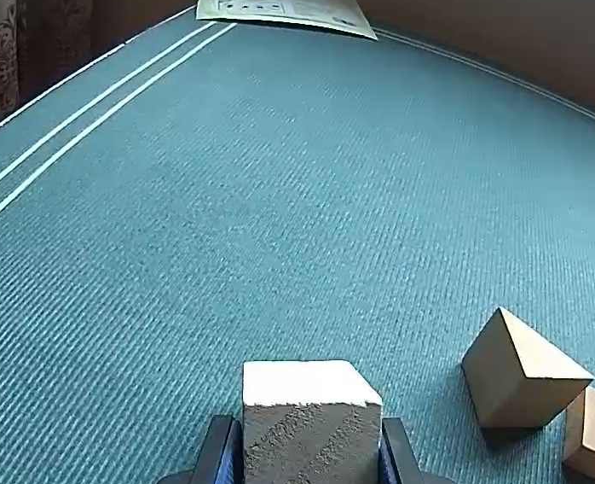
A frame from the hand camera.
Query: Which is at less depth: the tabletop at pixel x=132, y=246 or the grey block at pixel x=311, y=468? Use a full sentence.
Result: Of the tabletop at pixel x=132, y=246 and the grey block at pixel x=311, y=468, nearest the camera position is the grey block.
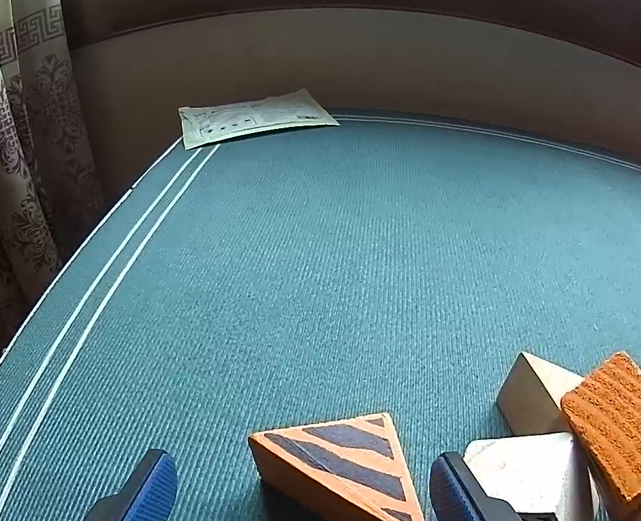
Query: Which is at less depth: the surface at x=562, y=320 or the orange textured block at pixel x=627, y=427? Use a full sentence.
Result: Of the surface at x=562, y=320 and the orange textured block at pixel x=627, y=427, nearest the camera position is the orange textured block at pixel x=627, y=427.
